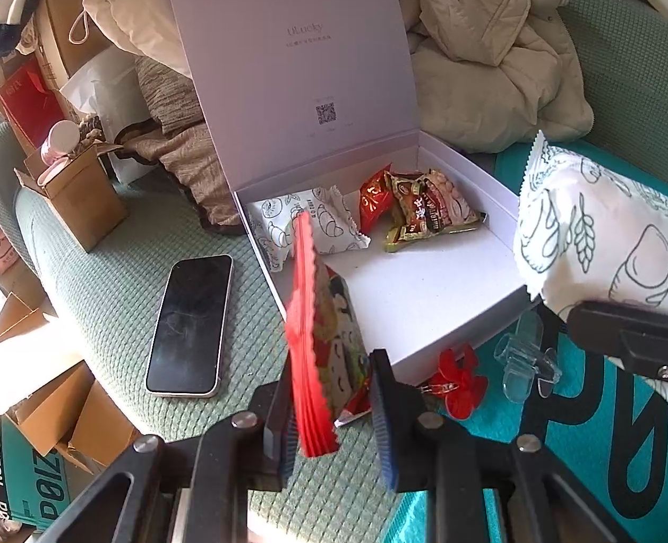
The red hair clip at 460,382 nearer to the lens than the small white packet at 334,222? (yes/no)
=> yes
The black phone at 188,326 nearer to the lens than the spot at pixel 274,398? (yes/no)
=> no
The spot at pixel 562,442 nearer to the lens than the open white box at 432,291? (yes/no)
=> yes
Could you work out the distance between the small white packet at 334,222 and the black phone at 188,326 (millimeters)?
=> 157 millimeters
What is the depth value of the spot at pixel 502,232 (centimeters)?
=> 28.6 centimeters
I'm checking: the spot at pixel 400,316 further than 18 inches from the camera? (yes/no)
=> no
